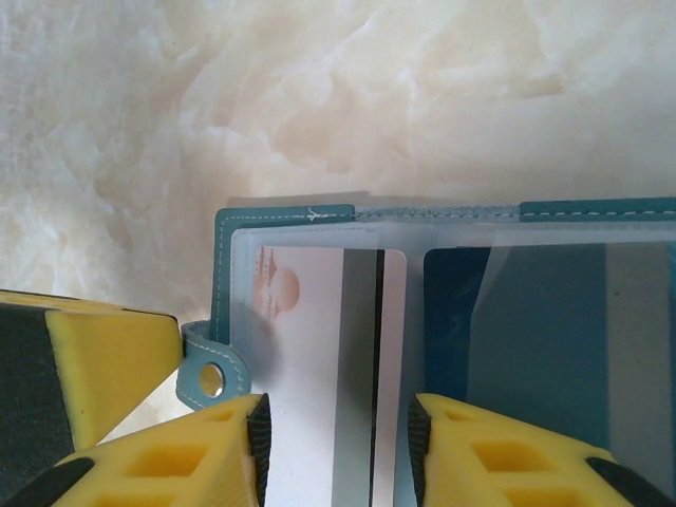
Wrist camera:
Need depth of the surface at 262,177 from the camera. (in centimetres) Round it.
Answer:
about 14 centimetres
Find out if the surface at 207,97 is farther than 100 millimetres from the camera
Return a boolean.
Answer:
true
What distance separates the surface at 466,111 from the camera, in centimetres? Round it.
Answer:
about 10 centimetres
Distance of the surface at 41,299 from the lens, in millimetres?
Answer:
about 118 millimetres
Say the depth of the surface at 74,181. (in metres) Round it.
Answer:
about 0.23 metres
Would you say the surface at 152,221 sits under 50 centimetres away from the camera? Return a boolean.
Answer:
true
